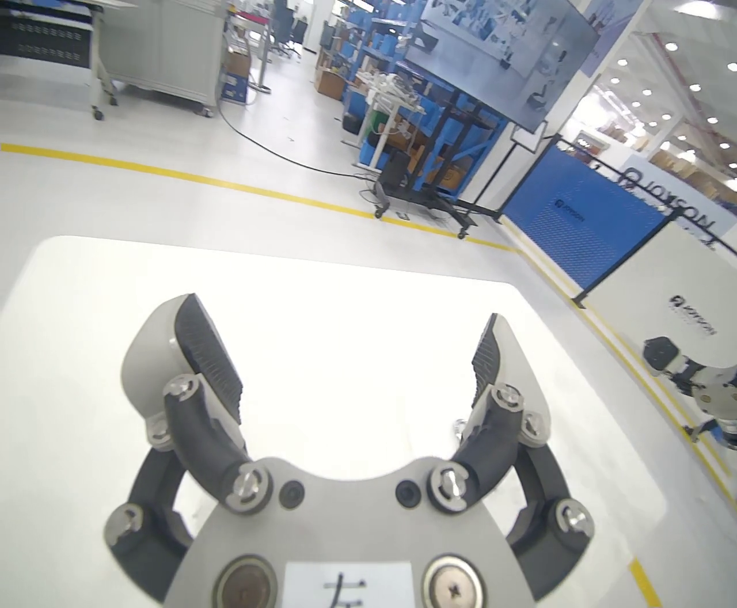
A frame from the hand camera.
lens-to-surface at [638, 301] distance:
7.3 ft
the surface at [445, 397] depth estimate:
1.4 ft
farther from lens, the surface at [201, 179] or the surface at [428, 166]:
the surface at [428, 166]
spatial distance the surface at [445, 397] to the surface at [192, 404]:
1.3 ft
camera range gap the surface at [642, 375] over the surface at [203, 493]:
6.4 ft
